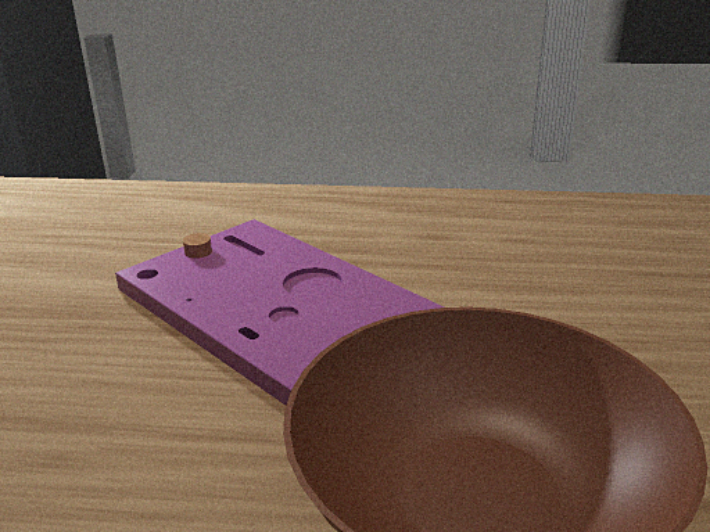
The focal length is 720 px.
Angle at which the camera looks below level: 29 degrees
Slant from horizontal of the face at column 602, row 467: 38 degrees
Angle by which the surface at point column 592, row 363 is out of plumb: 28 degrees
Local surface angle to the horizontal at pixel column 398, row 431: 33 degrees
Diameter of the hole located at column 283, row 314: 0.8 inches
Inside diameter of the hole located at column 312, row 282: 1.6 inches
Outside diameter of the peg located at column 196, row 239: 0.8 inches
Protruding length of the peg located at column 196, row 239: 0.4 inches
